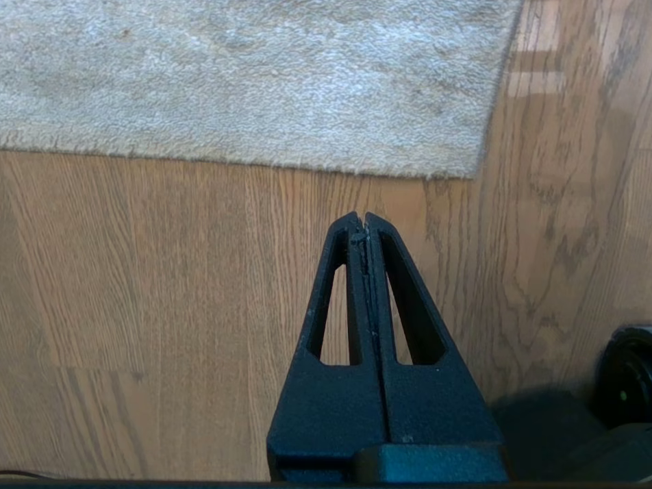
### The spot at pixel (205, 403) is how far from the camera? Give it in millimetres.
586 millimetres.

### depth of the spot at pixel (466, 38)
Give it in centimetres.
38.5 centimetres.

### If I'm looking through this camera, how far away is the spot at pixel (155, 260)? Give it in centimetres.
50.1 centimetres.

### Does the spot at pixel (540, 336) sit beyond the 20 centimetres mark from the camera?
Yes.

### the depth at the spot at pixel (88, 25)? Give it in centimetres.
39.6 centimetres.

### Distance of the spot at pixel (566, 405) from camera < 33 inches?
Yes.

